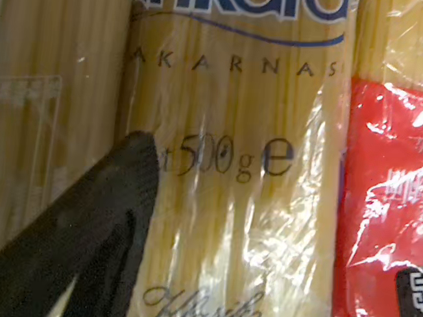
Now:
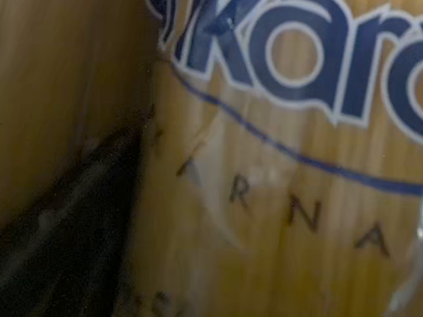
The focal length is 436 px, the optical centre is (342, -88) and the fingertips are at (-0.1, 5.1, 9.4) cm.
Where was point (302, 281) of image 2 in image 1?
[274, 92]
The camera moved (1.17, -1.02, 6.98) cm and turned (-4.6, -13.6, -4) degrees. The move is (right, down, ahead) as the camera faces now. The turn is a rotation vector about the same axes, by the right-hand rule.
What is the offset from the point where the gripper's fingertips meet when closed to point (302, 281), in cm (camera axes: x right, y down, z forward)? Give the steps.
Same point in image 1: (274, 92)
Lens distortion: small
Without the rotation = (274, 92) rotated by (4.6, 13.6, 4) degrees = (368, 49)
Parallax in y = 49 - 281 = -232 px
Pixels from centre = 49 - (-88) = 137 px
Depth = (focal length · move down - pixels from centre · move ahead) / parallax = (436 · (-1.02) - 137 · 6.98) / (-232) = (-444.72 - 956.26) / (-232) = -1400.98 / (-232) = 6.0 cm
Right of the camera ≈ -0.6 cm
Down from the camera ≈ 4.8 cm
Offset = (right, down, depth) - fingertips = (-0.6, 4.8, 6.0) - (-0.1, 5.1, 9.4) = (-0.5, -0.3, -3.4) cm
Between the fingers? maybe
